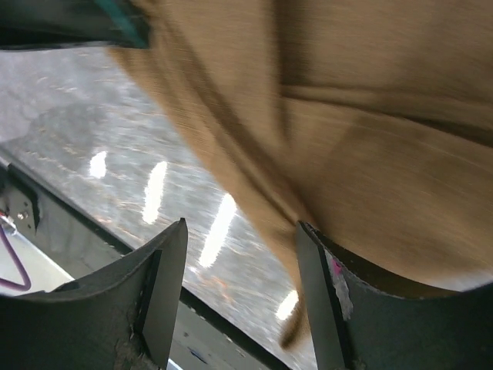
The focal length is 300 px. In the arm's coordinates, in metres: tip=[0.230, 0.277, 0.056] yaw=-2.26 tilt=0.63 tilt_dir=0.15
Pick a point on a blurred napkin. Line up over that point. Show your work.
Blurred napkin: at (362, 131)
Going straight down, the gripper lands at: (270, 197)
Gap right in the picture: about 0.044 m
Gap up in the picture: about 0.044 m
Picture right, in the arm's axes = (cos(yaw), sin(yaw)) = (cos(-2.26), sin(-2.26)) = (-0.636, -0.772)
Picture up, in the arm's axes = (-sin(yaw), cos(yaw)) = (0.772, -0.636)
Move = gap right * picture right + gap up * picture up = 0.044 * (-0.636, -0.772) + 0.044 * (0.772, -0.636) = (0.006, -0.062) m
Goal = tip + move = (0.230, 0.277) + (0.006, -0.062) = (0.236, 0.215) m
Length of the move = sqrt(0.006^2 + (-0.062)^2) = 0.062 m
Already lined up (within 0.02 m)? 0.062 >= 0.02, so no
